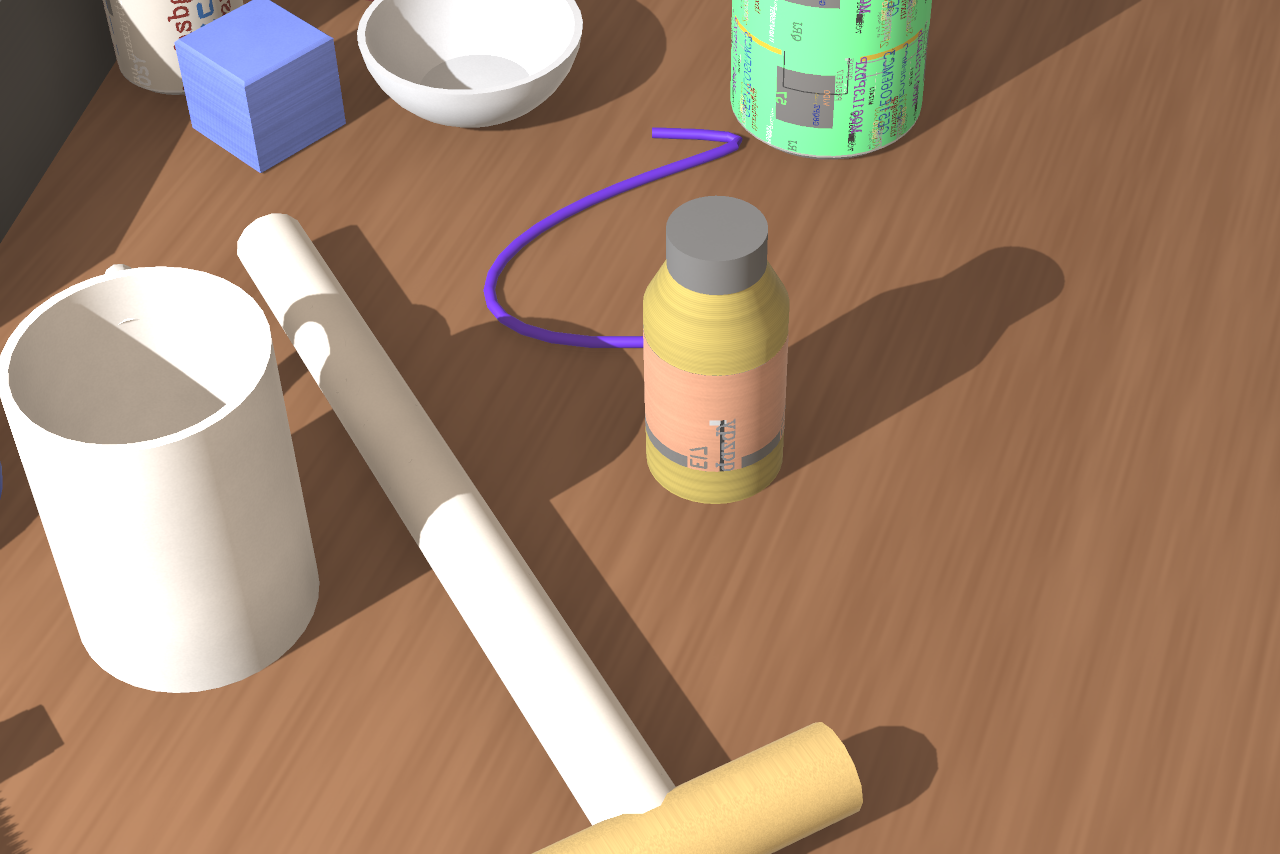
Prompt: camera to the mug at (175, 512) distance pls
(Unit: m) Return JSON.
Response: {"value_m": 0.554}

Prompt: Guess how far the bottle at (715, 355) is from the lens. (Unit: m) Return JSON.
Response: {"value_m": 0.610}

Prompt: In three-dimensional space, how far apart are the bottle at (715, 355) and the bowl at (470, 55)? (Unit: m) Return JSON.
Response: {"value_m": 0.266}

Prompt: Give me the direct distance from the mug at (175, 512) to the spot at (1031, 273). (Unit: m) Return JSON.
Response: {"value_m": 0.328}

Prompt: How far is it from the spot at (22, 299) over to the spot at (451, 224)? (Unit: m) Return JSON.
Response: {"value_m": 0.155}

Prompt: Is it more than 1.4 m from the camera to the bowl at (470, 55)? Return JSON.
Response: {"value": false}

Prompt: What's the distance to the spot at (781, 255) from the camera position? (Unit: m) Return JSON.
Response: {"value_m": 0.741}

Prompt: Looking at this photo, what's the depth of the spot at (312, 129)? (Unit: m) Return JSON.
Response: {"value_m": 0.787}

